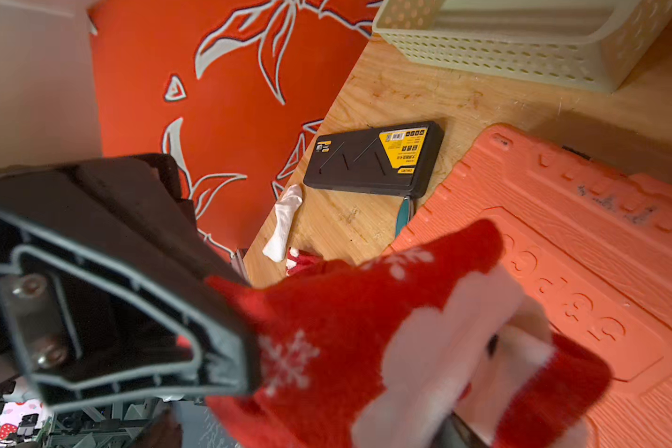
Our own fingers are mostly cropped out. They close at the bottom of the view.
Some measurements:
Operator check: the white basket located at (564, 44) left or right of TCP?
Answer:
right
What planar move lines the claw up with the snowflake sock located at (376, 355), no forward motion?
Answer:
right by 1.7 centimetres / up by 2.9 centimetres
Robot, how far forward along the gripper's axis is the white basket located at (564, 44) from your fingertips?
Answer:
about 22.1 centimetres
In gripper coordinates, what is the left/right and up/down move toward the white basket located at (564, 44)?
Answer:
right by 19.8 centimetres / up by 10.9 centimetres
